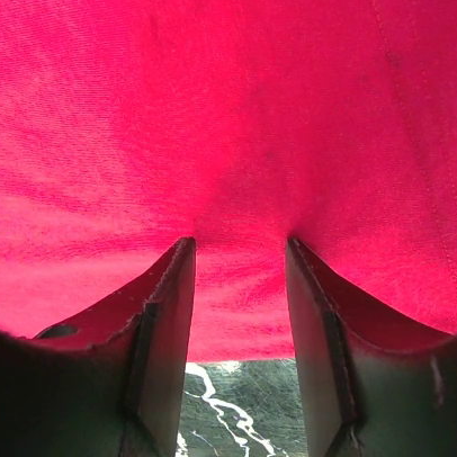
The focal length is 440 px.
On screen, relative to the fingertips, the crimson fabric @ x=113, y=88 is higher.
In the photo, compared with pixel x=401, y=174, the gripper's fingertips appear lower.
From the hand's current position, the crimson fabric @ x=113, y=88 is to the left.
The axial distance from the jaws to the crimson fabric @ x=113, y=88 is 2.4 centimeters.
